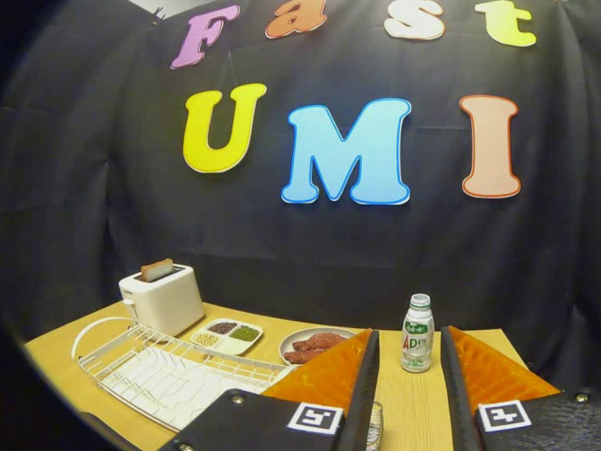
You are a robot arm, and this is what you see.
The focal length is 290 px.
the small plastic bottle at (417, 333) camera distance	47.1 centimetres
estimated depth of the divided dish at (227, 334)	68.8 centimetres
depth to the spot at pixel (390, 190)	68.5 centimetres
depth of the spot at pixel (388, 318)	72.2 centimetres
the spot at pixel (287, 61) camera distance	79.3 centimetres
